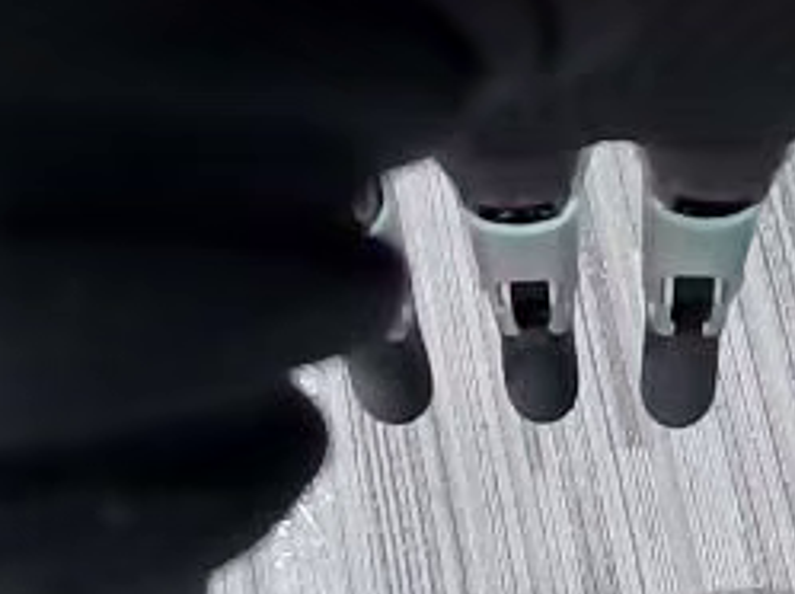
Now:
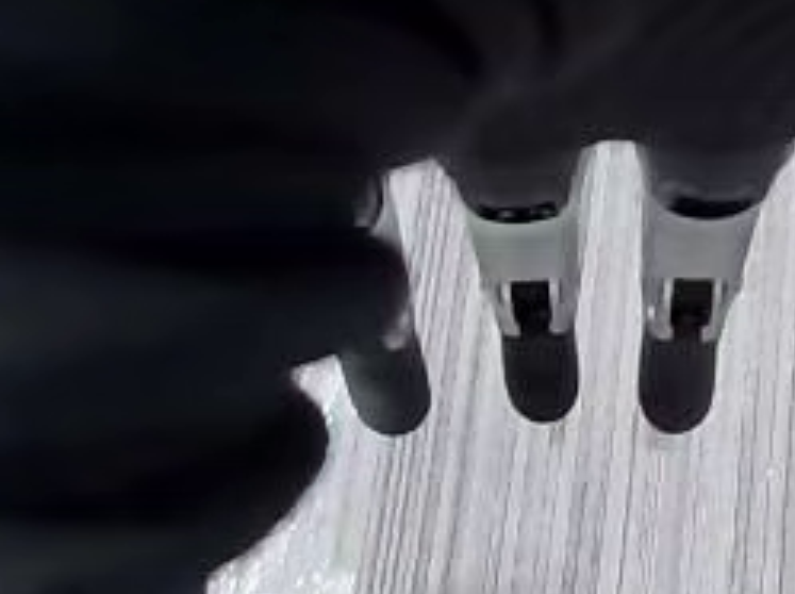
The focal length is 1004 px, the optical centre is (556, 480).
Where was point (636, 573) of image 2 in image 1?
[656, 569]
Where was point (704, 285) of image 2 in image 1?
on the gripper
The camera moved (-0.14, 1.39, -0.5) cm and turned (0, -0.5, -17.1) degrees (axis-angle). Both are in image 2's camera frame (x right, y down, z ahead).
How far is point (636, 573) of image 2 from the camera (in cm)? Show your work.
Same point in image 1: (656, 569)
Lens distortion: small
With the camera's turn undone = (656, 569) rotated by (0, 0.5, 17.1) degrees = (634, 596)
Parallax in y = 596 − 573 = 23 px
Pixels from centre = 596 − 480 = 116 px
Depth = (focal length × move down − pixels from centre × move ahead) / parallax = (1004 × 1.39 − 116 × (-0.5)) / 23 = (1395.56 − (-58)) / 23 = 1453.56 / 23 = 63.2 cm
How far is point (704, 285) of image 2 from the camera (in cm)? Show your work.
Same point in image 1: it moves with the camera, so can't triangulate
Estimated depth ≈ 17.7 cm
